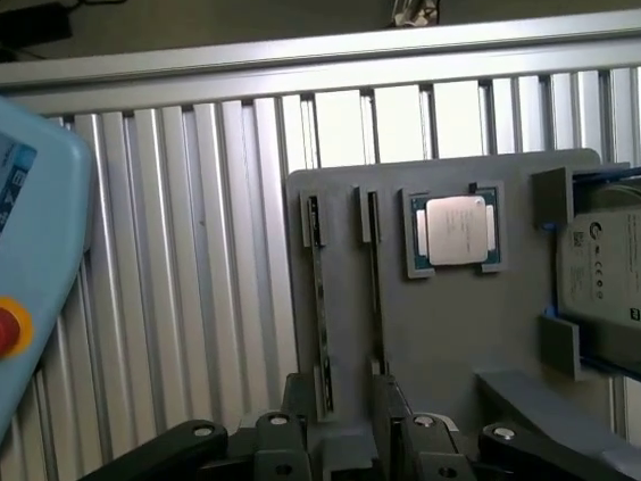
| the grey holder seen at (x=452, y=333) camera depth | 30 centimetres |
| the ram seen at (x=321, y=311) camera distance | 29 centimetres |
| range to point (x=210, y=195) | 30 centimetres |
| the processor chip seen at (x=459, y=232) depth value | 28 centimetres |
